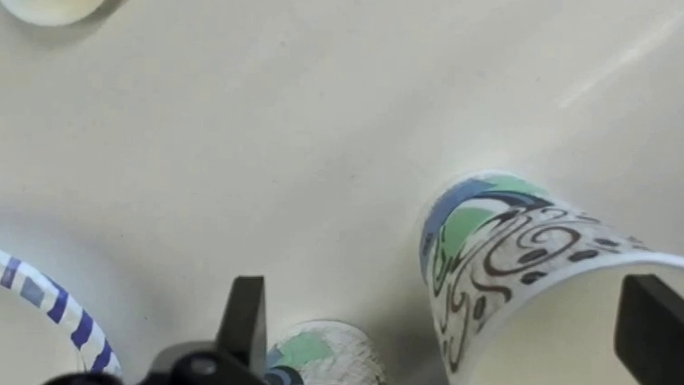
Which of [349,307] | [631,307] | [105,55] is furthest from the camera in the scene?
[349,307]

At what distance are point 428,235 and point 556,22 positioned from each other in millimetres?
96

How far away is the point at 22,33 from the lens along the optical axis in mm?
239

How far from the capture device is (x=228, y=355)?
0.386 ft

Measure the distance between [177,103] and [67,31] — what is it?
46 mm

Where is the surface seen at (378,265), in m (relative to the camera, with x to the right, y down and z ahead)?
(0.016, 0.033, 0.291)

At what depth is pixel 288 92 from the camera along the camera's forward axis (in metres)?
0.26

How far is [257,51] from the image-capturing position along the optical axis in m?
0.25

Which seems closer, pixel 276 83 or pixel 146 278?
pixel 276 83

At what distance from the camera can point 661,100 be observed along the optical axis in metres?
0.28

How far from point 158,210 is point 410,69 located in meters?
0.12

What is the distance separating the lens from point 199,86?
254 mm

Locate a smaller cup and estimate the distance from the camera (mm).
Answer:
[341,375], 250 mm

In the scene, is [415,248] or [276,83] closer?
[276,83]

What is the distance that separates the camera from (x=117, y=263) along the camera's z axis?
27.6 cm

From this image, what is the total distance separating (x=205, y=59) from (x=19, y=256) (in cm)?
11.4

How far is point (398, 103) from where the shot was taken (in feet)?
0.87

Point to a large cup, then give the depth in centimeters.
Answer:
[507, 272], 18.8 centimeters

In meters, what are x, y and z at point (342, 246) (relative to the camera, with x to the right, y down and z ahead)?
(0.000, 0.024, 0.286)
